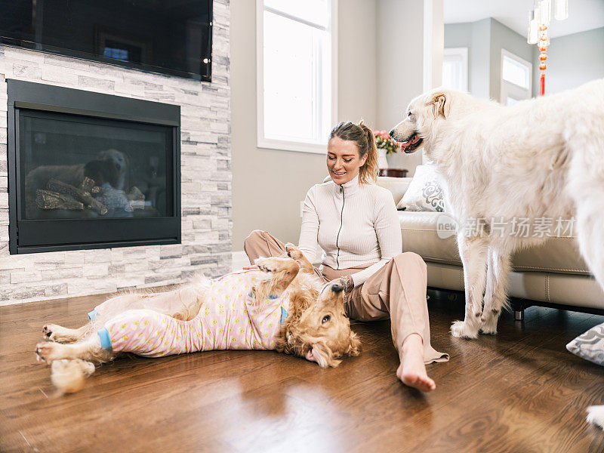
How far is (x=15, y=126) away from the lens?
2.53 m

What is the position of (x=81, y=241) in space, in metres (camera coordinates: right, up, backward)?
(-1.47, -0.10, -2.77)

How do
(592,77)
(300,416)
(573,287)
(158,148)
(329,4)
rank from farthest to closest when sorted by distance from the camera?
(592,77) → (329,4) → (158,148) → (573,287) → (300,416)

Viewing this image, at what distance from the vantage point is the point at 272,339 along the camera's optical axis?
154cm

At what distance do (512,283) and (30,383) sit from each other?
6.71 ft

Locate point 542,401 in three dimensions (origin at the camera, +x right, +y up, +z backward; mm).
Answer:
(695, -505, -1200)

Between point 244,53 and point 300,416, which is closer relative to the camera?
point 300,416

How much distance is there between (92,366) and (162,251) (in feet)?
6.26

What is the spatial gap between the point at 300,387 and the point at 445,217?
1380 millimetres

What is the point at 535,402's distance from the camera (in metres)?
1.19

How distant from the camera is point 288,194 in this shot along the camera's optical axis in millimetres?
4062

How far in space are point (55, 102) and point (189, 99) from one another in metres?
0.94

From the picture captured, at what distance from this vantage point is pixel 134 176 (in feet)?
10.1

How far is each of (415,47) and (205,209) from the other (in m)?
2.97

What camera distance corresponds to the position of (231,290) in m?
1.49

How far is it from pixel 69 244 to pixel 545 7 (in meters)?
4.42

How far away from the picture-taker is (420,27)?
452 cm

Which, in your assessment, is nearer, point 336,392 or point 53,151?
point 336,392

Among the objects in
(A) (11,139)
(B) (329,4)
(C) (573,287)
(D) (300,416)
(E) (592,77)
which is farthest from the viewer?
(E) (592,77)

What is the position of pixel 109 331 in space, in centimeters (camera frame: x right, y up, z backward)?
(-58, -32, -125)

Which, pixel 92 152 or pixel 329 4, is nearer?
pixel 92 152

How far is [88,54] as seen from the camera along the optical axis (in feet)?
9.10

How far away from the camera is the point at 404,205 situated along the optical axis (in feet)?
9.07
